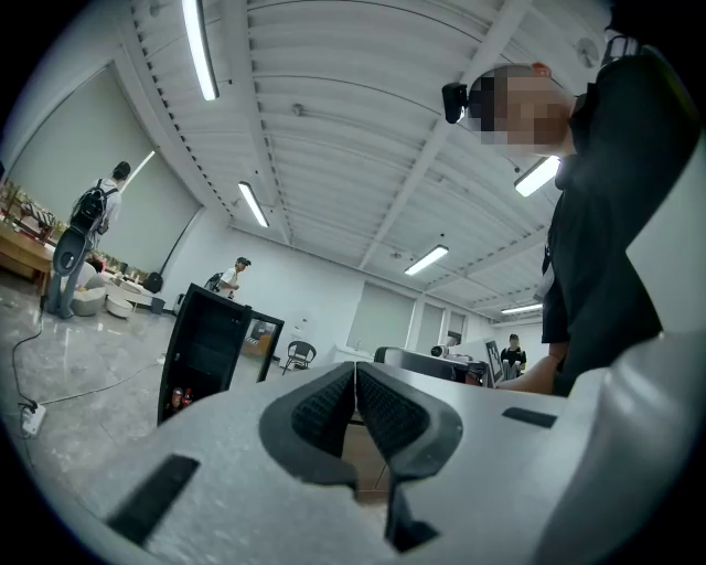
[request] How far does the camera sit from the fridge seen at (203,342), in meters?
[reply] It's roughly 0.824 m from the lens.
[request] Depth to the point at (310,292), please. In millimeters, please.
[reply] Its depth is about 3770 mm.
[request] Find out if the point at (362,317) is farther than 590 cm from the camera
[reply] No
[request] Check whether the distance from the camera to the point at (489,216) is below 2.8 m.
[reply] Yes
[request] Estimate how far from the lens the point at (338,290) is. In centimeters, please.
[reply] Approximately 391.9 cm.
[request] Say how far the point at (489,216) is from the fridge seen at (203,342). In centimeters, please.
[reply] Close to 308.1 cm.
